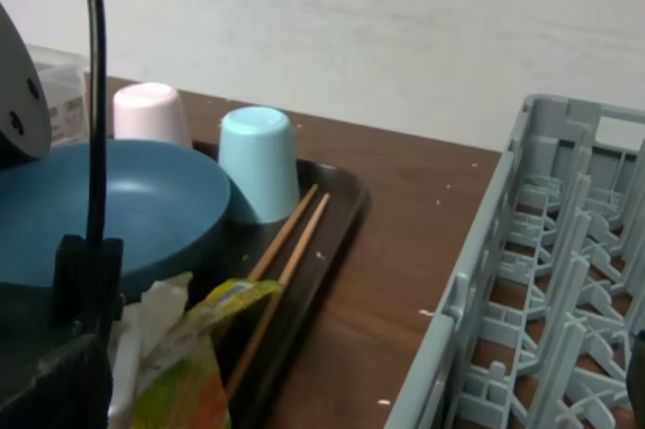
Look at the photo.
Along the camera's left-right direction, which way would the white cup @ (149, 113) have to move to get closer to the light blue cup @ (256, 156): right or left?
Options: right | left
right
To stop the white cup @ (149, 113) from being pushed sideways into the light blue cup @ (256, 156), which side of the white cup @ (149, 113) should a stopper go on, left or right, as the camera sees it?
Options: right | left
right
